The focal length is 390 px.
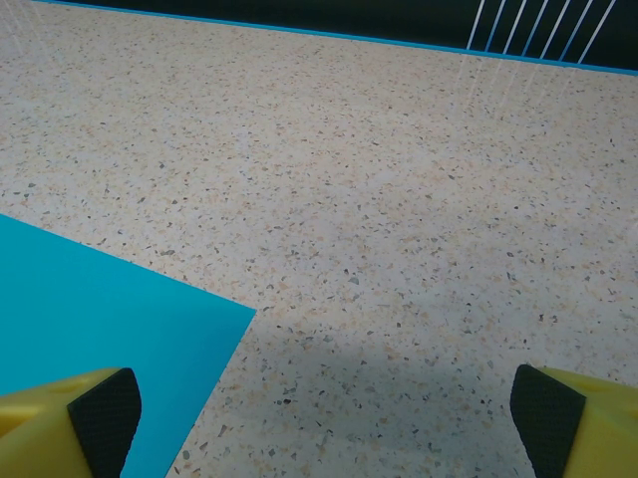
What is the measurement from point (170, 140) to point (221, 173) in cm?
5.3

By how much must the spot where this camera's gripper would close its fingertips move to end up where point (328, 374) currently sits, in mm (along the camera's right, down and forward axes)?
(2, 24, 79)

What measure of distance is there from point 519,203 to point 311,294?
5.84 inches

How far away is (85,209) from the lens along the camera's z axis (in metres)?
0.230

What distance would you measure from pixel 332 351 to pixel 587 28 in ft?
1.323

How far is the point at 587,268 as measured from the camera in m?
0.215

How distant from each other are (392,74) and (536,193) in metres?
0.168

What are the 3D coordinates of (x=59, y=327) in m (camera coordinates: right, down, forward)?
(-0.123, 0.040, 0.182)

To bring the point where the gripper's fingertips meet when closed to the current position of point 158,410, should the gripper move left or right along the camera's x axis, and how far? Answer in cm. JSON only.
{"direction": "left", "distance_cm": 6.9}

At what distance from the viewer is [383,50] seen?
1.221ft

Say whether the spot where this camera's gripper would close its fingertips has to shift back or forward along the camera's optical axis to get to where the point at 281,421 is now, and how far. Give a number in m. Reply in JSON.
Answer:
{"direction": "forward", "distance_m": 0.066}

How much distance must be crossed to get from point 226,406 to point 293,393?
0.028 meters

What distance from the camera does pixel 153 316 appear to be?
188 mm

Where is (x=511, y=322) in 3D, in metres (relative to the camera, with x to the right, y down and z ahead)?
(0.095, 0.039, 0.192)

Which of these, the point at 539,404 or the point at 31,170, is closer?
the point at 539,404

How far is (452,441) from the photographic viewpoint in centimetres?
15.6

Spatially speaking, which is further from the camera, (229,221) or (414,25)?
(414,25)

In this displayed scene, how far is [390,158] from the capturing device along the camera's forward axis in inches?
10.59

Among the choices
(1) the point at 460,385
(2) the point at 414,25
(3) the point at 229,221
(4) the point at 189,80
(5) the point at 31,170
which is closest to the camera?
(1) the point at 460,385

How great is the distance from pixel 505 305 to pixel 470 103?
0.193m

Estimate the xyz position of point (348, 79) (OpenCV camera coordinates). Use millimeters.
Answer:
(24, -142, 336)

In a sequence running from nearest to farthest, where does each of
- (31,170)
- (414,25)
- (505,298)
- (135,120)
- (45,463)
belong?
(45,463) < (505,298) < (31,170) < (135,120) < (414,25)

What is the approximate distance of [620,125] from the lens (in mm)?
307

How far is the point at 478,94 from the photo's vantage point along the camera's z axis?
0.328m

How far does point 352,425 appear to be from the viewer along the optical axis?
6.27 inches

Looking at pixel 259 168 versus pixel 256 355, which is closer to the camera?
pixel 256 355

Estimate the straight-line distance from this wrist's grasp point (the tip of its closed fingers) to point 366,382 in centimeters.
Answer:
8.4
